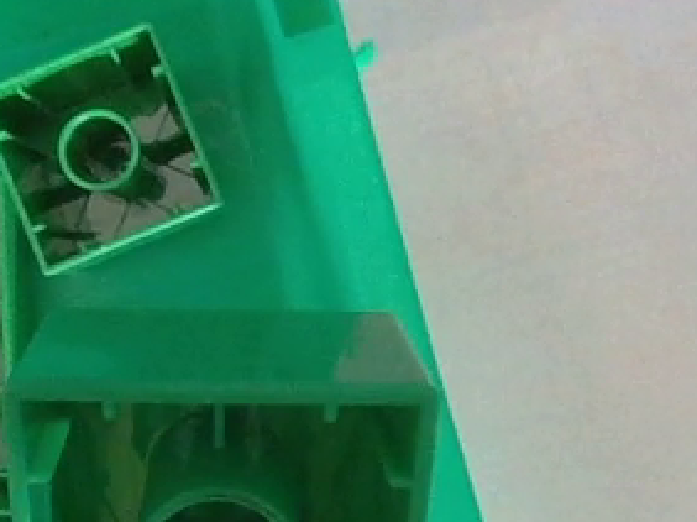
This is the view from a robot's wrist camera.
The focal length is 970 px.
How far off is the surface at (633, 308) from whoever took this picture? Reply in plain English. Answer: Estimated at 0.211 meters.
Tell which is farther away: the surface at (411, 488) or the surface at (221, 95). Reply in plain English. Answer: It's the surface at (221, 95).
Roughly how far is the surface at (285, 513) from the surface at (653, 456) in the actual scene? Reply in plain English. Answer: Best guess: 0.153 meters.
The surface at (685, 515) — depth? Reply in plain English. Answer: Its depth is about 0.213 meters.
